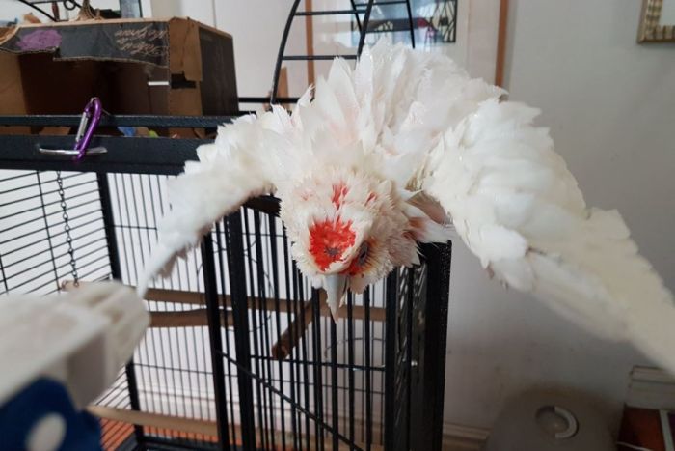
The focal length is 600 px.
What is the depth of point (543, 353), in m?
1.005
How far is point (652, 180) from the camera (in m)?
0.874
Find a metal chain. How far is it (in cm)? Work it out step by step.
Position in the image: (67, 230)
Opposite edges: (58, 171), (76, 286)
Apparent size = sqrt((76 - 58)^2 + (286 - 171)^2) = 116 px
Physical size ≈ 18.7 cm
Depth = focal length * physical size / apparent size = 600 * 18.7 / 116 = 96.7 cm
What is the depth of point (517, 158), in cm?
41.5
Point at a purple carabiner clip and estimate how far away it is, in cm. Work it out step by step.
Position in the image: (88, 126)
Opposite edges: (76, 160), (97, 98)
Apparent size = sqrt((97 - 76)^2 + (160 - 98)^2) = 65 px
Physical size ≈ 6.6 cm
Depth = focal length * physical size / apparent size = 600 * 6.6 / 65 = 60.9 cm
